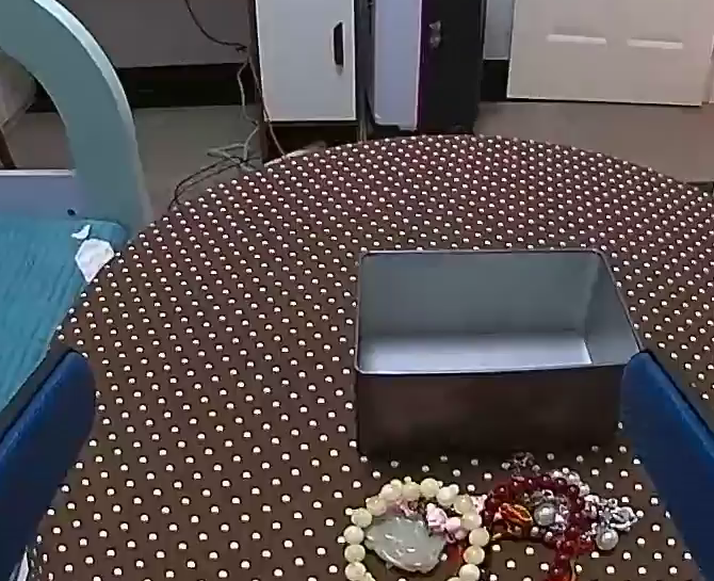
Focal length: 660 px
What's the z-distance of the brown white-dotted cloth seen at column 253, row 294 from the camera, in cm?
Somewhere near 44.6 cm.

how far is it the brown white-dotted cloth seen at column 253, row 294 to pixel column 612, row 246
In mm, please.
270 mm

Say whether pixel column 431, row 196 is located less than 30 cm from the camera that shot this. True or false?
False.

